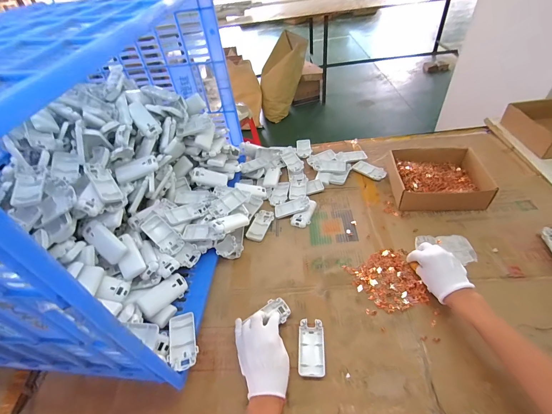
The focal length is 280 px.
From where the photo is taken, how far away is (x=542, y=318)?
19.41 inches

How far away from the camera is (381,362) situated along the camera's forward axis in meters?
0.482

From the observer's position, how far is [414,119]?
1.832 meters

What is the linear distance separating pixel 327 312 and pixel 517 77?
1.056 meters

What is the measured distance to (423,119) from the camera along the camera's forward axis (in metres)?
1.793

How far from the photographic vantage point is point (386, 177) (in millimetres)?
770

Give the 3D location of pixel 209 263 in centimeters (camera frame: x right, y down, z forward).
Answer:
(-14.7, 12.4, 61.3)

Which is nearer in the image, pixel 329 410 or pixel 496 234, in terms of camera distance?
pixel 329 410

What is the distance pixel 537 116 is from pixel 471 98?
32.7cm

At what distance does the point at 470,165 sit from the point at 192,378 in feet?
2.622

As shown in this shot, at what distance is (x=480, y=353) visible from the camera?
1.554 feet

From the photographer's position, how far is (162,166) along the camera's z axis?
0.687 metres

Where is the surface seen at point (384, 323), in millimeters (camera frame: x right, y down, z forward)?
(201, 217, 520)

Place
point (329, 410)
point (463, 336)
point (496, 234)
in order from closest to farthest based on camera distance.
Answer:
point (329, 410), point (463, 336), point (496, 234)

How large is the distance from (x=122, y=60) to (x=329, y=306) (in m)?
0.763

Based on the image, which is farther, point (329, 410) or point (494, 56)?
point (494, 56)

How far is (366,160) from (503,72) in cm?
66.0

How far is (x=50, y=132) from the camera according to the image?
23.04 inches

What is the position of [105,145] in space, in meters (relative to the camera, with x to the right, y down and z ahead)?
(-0.378, -0.137, 0.618)

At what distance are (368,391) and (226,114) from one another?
2.350 feet

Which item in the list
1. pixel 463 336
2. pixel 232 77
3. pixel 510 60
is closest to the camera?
pixel 463 336

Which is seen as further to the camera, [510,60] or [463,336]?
[510,60]

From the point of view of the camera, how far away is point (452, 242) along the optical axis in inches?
24.27
